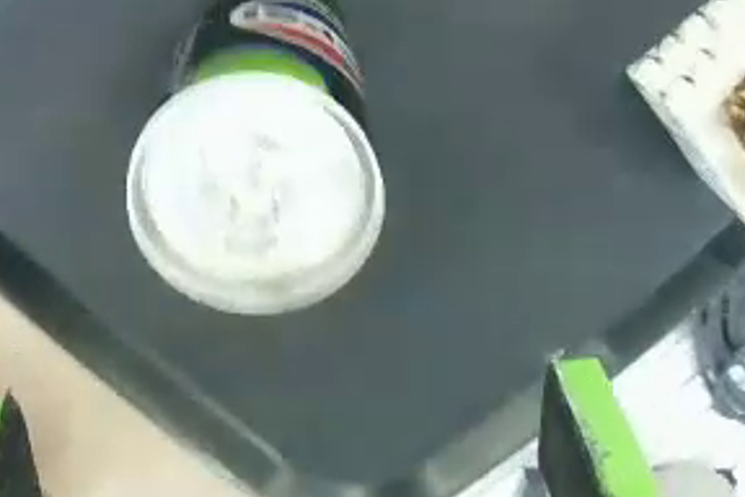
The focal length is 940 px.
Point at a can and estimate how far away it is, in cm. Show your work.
Position in the image: (254, 182)
Opposite edges: (163, 101), (385, 202)
Apparent size = √((385 - 163)² + (202 - 101)²) = 244 px
Actual size ≈ 4.9 cm
Distance from the camera = focal length × actual size / apparent size = 940 × 4.9 / 244 = 18.9 cm
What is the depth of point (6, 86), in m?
0.30
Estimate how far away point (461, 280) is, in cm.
31.9
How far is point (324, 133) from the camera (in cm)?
18.3
